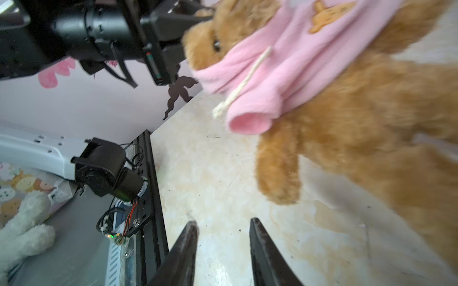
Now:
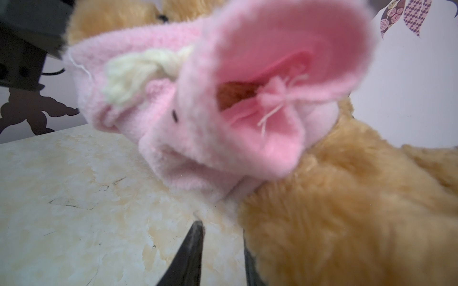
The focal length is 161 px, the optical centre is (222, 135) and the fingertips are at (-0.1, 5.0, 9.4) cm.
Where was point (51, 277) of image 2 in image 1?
[221, 169]
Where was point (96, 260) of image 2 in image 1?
[238, 162]
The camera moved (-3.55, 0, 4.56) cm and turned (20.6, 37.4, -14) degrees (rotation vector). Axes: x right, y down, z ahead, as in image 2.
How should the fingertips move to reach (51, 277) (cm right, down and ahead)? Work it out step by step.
Match in image 1: (221, 169)
Lens distortion: small, but non-square pixels can throw off triangulation
Depth by eye ≈ 16.8 cm
Right of the camera ≈ -17.8 cm
Down from the camera ≈ 13.9 cm
Offset = (right, down, depth) − fingertips = (-17.8, 13.9, 16.8) − (-0.1, 5.0, 9.4) = (-17.7, 8.9, 7.4) cm
Between the fingers? no
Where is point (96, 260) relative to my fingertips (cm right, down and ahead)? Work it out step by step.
Match in image 1: (238, 162)
Lens distortion: small, but non-square pixels can throw off triangulation
Depth by eye ≈ 18.3 cm
Right of the camera ≈ -14.3 cm
Down from the camera ≈ 13.4 cm
Offset = (right, down, depth) − fingertips = (-14.3, 13.4, 18.3) − (-0.1, 5.0, 9.4) = (-14.2, 8.4, 8.9) cm
Between the fingers? no
